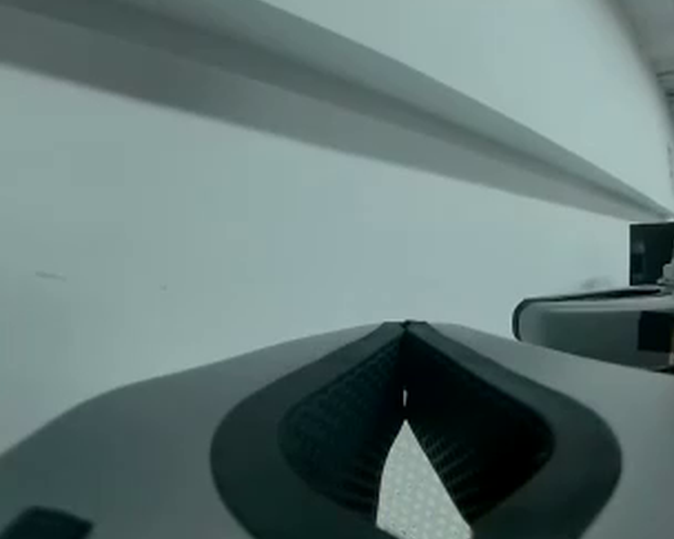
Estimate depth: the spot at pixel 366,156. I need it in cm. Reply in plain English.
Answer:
The spot at pixel 366,156 lies at roughly 67.6 cm from the camera.
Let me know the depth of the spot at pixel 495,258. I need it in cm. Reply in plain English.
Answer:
From where the picture was taken, the spot at pixel 495,258 is about 93.2 cm away.
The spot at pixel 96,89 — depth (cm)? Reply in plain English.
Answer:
Seen from the camera, the spot at pixel 96,89 lies at a depth of 43.6 cm.
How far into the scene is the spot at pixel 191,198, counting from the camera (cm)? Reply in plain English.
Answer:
The estimated depth of the spot at pixel 191,198 from the camera is 54.3 cm.
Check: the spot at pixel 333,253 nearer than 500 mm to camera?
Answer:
No.
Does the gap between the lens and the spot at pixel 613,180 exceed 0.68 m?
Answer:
Yes.
